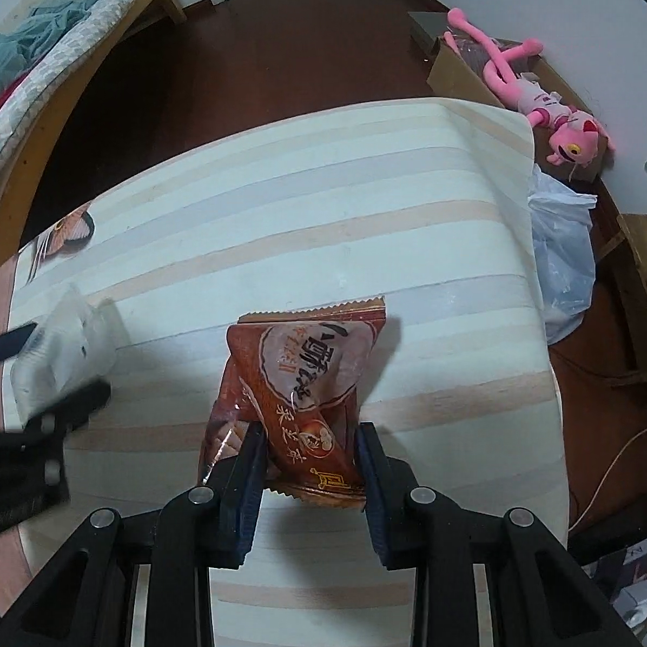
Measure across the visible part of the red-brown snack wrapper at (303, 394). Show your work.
Real size ≈ 4.9 cm
Edges: (221, 385), (357, 401)
Size in the image = sqrt((357 - 221)^2 + (401 - 385)^2) = 137 px
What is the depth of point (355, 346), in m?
0.116
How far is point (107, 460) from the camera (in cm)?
15.9
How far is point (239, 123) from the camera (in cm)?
77.1
